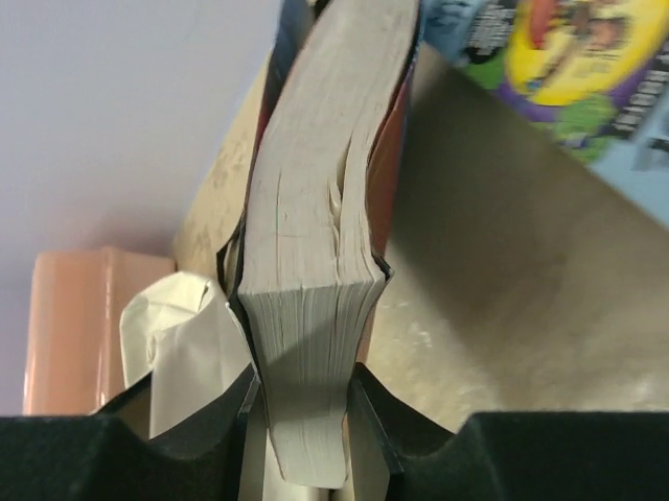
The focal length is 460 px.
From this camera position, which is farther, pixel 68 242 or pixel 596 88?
pixel 68 242

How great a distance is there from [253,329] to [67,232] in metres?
0.777

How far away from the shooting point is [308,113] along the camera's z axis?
0.123 meters

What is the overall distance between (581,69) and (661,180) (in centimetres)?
5.3

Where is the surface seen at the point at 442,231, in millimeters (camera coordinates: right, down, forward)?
(59, -11, 254)

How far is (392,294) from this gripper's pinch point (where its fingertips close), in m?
0.149

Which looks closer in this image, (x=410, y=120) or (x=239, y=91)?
(x=410, y=120)

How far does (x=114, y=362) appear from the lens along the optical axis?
669 millimetres

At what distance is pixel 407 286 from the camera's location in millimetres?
276

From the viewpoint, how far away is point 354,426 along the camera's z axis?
10.6 centimetres

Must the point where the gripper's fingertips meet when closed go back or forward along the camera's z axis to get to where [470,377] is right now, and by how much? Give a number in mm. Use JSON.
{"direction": "forward", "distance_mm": 86}

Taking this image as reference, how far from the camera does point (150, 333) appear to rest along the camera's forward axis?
62.4 centimetres

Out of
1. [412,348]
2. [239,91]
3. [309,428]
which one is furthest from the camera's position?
[239,91]

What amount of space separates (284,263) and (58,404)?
684mm

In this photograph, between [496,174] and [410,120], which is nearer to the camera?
[496,174]

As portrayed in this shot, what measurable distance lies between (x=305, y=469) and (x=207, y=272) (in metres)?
0.524

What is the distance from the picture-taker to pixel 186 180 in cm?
68.2

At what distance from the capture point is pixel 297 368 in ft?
0.381

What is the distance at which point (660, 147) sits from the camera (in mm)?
146

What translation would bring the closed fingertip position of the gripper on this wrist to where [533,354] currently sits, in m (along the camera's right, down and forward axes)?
(0.096, 0.008, 0.057)

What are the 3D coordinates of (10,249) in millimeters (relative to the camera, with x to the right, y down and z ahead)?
(-570, -1, 767)

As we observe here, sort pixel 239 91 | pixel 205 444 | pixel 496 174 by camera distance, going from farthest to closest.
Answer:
pixel 239 91 > pixel 496 174 > pixel 205 444

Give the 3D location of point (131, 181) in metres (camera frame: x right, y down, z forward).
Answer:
(-0.302, -0.103, 0.658)

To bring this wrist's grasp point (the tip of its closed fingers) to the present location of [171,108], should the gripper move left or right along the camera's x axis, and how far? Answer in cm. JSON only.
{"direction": "left", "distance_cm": 19.1}

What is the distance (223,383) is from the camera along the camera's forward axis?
341 millimetres

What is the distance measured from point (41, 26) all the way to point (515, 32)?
1.452 ft

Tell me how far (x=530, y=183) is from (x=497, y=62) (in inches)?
2.21
